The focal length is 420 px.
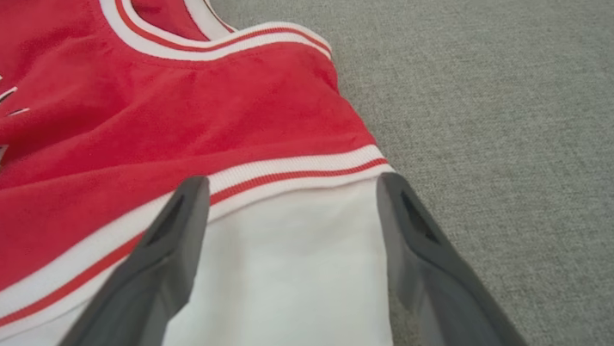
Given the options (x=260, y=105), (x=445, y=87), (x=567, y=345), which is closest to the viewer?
(x=567, y=345)

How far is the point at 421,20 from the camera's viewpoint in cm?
22.1

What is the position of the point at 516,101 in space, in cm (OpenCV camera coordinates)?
(8.4, -2.9, 16.8)

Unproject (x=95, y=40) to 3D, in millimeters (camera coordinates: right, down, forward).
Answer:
(-100, -63, 202)

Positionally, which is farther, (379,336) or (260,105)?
(260,105)

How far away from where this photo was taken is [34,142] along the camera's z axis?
0.524 feet

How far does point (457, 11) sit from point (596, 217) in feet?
0.46

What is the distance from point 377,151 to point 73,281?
0.338 feet

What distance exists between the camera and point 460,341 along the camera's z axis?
0.07 metres

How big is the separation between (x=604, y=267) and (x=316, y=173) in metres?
0.09

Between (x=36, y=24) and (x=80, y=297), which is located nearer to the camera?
(x=80, y=297)

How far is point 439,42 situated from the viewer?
204 mm

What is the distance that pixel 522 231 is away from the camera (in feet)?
0.42

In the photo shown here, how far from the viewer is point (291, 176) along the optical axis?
0.14 metres

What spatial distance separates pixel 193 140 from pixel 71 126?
5.2cm

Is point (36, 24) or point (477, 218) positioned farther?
point (36, 24)

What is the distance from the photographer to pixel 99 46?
199mm

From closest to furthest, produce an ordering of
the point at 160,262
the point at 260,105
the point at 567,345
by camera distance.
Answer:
the point at 160,262, the point at 567,345, the point at 260,105

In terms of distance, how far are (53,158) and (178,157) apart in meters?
0.05

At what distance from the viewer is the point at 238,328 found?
11.8 centimetres

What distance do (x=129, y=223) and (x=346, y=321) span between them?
7.3cm

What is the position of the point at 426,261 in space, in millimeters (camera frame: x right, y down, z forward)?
(23, 17, 82)

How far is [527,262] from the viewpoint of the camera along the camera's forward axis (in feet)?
0.40
